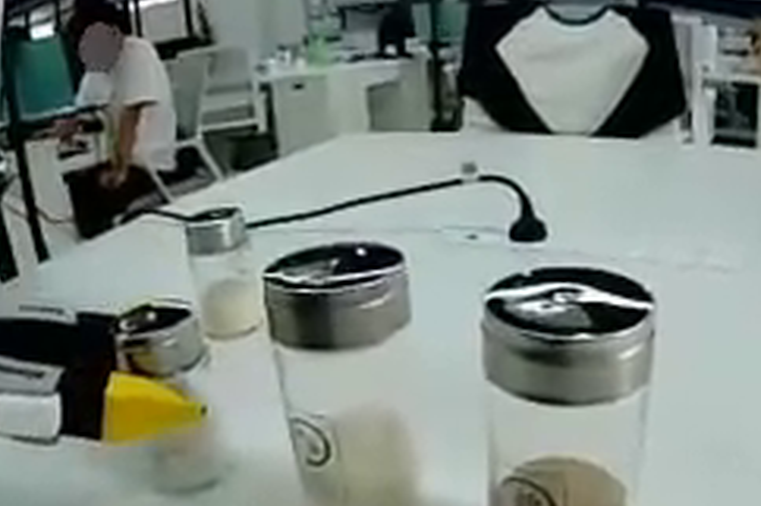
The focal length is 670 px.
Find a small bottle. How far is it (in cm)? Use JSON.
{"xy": [570, 334], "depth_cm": 17.9}
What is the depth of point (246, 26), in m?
5.45
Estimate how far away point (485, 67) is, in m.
1.31
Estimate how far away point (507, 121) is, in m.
1.31
